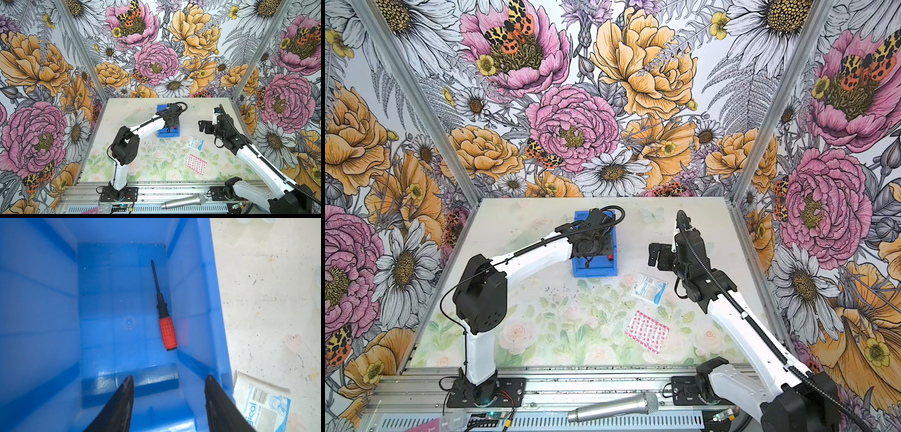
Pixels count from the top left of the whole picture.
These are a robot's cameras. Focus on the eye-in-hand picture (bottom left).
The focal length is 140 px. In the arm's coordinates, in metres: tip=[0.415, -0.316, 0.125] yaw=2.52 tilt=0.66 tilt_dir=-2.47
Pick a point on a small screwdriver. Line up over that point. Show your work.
Small screwdriver: at (165, 315)
Where the gripper would land: (153, 357)
Gap right in the picture ≈ 0.014 m
Gap up in the picture ≈ 0.056 m
Picture right, in the arm's axes = (cos(yaw), sin(yaw)) = (cos(2.52), sin(2.52)) = (-0.813, 0.582)
Picture up, in the arm's axes = (-sin(yaw), cos(yaw)) = (-0.582, -0.813)
Move = gap right × picture right + gap up × picture up = 0.014 × (-0.813, 0.582) + 0.056 × (-0.582, -0.813) = (-0.044, -0.037) m
Target = tip + move = (0.415, -0.316) + (-0.044, -0.037) = (0.371, -0.353) m
Length of the move = √((-0.044)² + (-0.037)²) = 0.057 m
Lined up before moving (within 0.02 m)? 0.057 ≥ 0.02, so no
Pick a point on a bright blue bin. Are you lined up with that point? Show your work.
Bright blue bin: at (30, 293)
Where the gripper would land: (153, 357)
Gap right in the picture ≈ -0.104 m
Gap up in the picture ≈ 0.062 m
Picture right, in the arm's axes = (cos(yaw), sin(yaw)) = (cos(2.52), sin(2.52)) = (-0.813, 0.582)
Picture up, in the arm's axes = (-sin(yaw), cos(yaw)) = (-0.582, -0.813)
Move = gap right × picture right + gap up × picture up = -0.104 × (-0.813, 0.582) + 0.062 × (-0.582, -0.813) = (0.048, -0.111) m
Target = tip + move = (0.415, -0.316) + (0.048, -0.111) = (0.463, -0.427) m
Length of the move = √(0.048² + (-0.111)²) = 0.121 m
Lined up (within 0.02 m)? 0.121 ≥ 0.02, so no
